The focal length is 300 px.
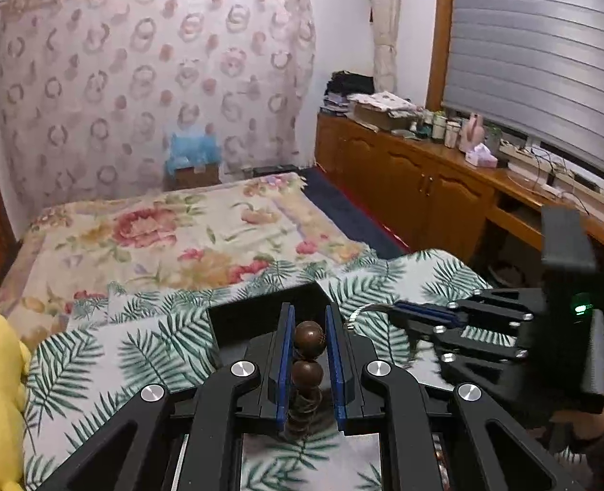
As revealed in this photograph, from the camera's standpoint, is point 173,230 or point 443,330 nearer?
point 443,330

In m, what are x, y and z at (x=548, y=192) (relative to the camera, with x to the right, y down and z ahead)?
(1.217, -0.254, 1.066)

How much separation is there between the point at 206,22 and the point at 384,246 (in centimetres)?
178.0

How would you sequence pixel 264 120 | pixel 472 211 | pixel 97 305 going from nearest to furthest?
pixel 97 305 → pixel 472 211 → pixel 264 120

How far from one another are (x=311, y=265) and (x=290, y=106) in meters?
1.587

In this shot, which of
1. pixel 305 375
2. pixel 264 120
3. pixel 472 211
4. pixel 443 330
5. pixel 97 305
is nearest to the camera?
pixel 305 375

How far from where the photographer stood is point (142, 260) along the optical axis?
33.88 inches

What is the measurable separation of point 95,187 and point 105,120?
1.530 ft

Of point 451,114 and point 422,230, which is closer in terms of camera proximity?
point 422,230

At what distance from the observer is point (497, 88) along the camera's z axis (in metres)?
1.282

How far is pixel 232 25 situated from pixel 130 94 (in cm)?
81.2

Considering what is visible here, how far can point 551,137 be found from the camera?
3.566 feet

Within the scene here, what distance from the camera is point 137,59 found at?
4.514ft

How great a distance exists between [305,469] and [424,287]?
312 millimetres

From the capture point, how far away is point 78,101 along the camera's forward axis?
1.304 metres

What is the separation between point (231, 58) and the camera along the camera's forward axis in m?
1.669

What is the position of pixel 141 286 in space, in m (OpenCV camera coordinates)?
(-0.465, 0.120, 0.758)

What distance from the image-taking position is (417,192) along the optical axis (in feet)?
4.948

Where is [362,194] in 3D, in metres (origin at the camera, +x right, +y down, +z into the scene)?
(0.407, -0.342, 1.940)

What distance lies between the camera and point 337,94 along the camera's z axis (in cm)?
199.3

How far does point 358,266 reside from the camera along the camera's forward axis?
876 millimetres

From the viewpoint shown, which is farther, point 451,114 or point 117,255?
point 451,114

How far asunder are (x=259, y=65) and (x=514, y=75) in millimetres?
1659
